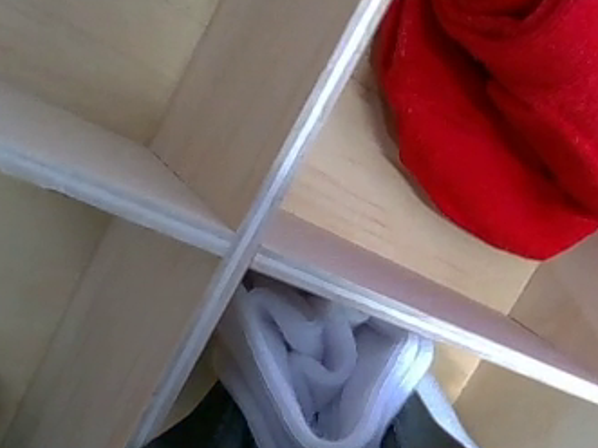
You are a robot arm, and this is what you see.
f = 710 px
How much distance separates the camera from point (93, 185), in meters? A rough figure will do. 0.08 m
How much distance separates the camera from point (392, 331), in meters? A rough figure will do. 0.12 m
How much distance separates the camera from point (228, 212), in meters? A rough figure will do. 0.10 m
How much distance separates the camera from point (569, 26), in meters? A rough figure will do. 0.11 m
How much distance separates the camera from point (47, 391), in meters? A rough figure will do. 0.13 m
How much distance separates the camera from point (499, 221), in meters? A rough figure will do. 0.15 m
